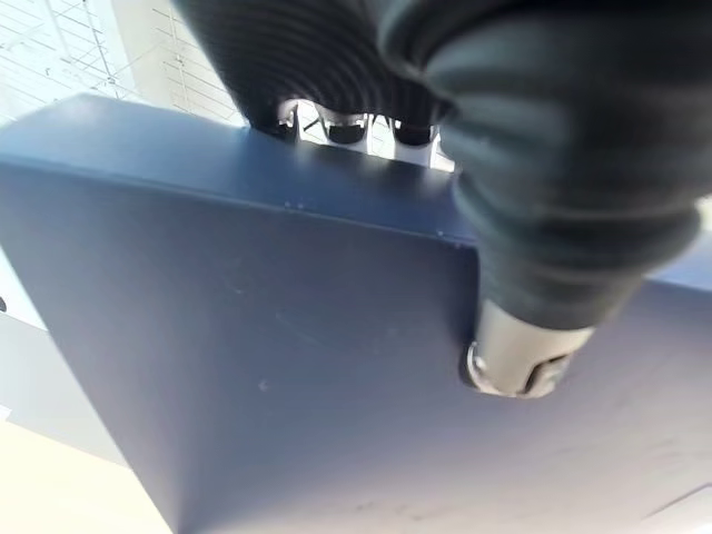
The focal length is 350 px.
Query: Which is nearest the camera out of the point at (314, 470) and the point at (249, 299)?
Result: point at (249, 299)
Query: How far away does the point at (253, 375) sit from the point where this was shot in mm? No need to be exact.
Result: 124
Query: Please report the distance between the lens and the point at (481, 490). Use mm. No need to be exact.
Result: 167
